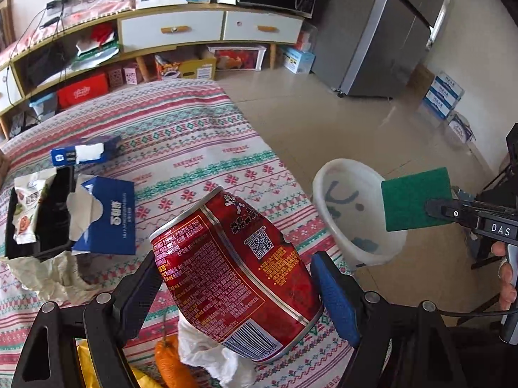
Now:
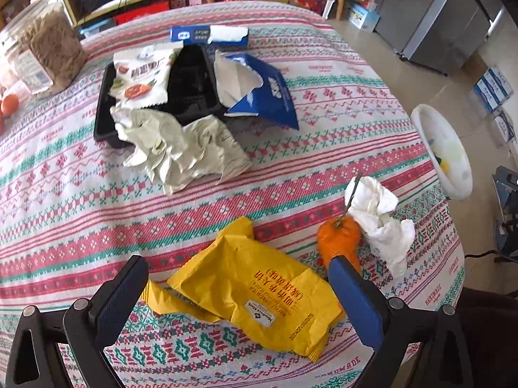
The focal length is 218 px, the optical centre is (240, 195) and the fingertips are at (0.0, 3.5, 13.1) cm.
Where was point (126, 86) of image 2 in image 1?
[22, 214]
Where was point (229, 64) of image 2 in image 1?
[82, 192]
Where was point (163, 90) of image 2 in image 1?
[32, 232]
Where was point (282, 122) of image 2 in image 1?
[118, 251]
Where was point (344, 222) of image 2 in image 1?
[171, 342]
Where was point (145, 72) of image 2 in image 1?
[33, 201]
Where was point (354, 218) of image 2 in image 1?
[177, 341]
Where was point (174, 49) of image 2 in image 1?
[47, 179]
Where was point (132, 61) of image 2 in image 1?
[25, 189]
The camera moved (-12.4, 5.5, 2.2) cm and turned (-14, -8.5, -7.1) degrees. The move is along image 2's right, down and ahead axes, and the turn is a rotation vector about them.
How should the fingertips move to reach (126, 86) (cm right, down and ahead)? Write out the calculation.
In image 1: (22, 214)
Lens distortion: too large to triangulate
Estimated depth ~ 17.4 cm
Right of the camera ~ -11.2 cm
Down from the camera ~ -10.7 cm
Offset = (right, down, depth) - fingertips = (-11.2, -10.7, 17.4) - (0.0, 3.5, 13.1) = (-11.2, -14.2, 4.3) cm
If I closed now, would that point be between the fingertips? no
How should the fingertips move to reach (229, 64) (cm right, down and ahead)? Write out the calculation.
In image 1: (82, 192)
Lens distortion: too large to triangulate
Estimated depth ~ 17.5 cm
Right of the camera ~ -1.0 cm
Down from the camera ~ -12.2 cm
Offset = (right, down, depth) - fingertips = (-1.0, -12.2, 17.5) - (0.0, 3.5, 13.1) = (-1.0, -15.7, 4.4) cm
If I closed now, would that point be between the fingertips? no
